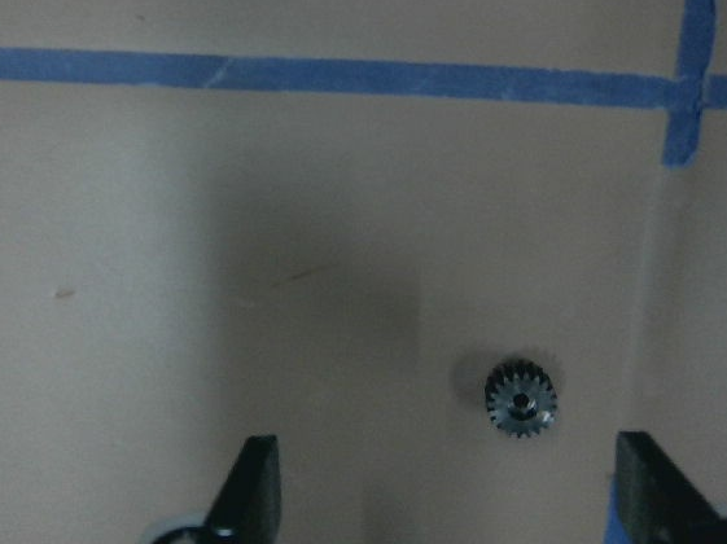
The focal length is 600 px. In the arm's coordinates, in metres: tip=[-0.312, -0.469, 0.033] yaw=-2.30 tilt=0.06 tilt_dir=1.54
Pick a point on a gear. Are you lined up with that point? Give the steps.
Gear: pixel (521, 400)
Spot straight below the gripper: (441, 391)
Offset right in the picture ≈ 0.025 m
Offset up in the picture ≈ -0.001 m
Picture right, in the arm's axes = (cos(yaw), sin(yaw)) = (cos(-2.30), sin(-2.30)) = (-0.666, -0.746)
Picture up, in the arm's axes = (-sin(yaw), cos(yaw)) = (0.746, -0.666)
Move = offset right · picture right + offset up · picture up = 0.025 · (-0.666, -0.746) + (-0.001) · (0.746, -0.666) = (-0.017, -0.018) m
Goal = tip + move = (-0.312, -0.469) + (-0.017, -0.018) = (-0.329, -0.487) m
Length of the move = √((-0.017)² + (-0.018)²) = 0.025 m
Lined up (within 0.02 m)? 0.025 ≥ 0.02, so no
